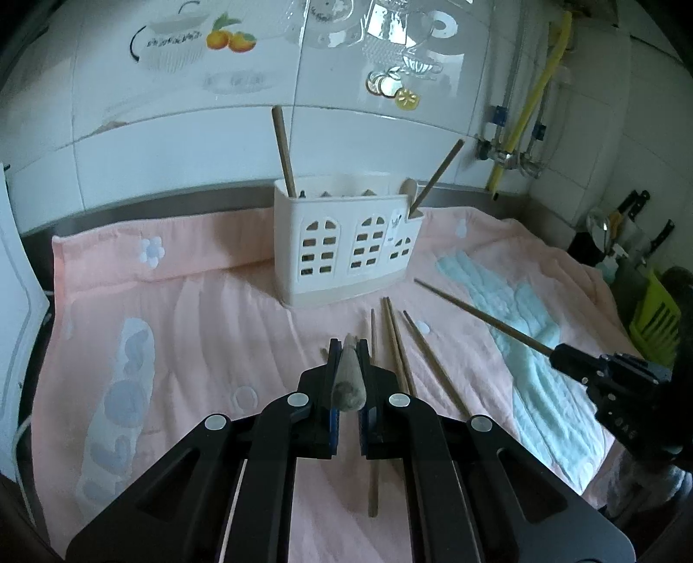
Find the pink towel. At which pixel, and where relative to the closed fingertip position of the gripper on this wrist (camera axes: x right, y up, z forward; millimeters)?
[195,328], offset (-178, -22, 138)

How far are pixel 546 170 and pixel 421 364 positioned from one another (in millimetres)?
655

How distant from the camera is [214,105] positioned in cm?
25.3

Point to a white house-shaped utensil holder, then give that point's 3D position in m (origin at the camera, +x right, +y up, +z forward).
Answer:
[341,242], at (-0.008, 0.042, 0.292)

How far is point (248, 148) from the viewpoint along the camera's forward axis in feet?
1.027

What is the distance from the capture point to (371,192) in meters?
0.338

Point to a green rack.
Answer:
(653, 315)

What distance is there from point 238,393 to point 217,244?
0.205 m

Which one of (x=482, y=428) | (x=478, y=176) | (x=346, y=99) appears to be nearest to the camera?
(x=482, y=428)

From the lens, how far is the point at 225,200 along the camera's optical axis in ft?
1.061

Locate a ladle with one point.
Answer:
(607,229)

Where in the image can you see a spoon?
[409, 190]

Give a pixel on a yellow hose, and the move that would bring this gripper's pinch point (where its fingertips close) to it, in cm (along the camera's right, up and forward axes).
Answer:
(532, 95), offset (37.6, 41.2, 21.5)

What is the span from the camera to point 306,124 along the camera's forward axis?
32.2 cm

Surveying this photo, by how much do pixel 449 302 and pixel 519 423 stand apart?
0.207 meters

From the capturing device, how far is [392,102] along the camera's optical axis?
1.122 feet

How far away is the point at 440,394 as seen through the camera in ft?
0.835

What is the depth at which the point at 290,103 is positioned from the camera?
29.4cm

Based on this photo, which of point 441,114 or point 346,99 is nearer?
point 346,99

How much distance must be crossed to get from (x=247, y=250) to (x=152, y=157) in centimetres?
19.7

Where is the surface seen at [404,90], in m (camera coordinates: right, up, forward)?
(0.086, 0.295, 0.333)

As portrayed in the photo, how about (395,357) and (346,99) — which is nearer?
(395,357)

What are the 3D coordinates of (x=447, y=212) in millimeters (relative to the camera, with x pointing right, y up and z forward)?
(191, 132, 484)
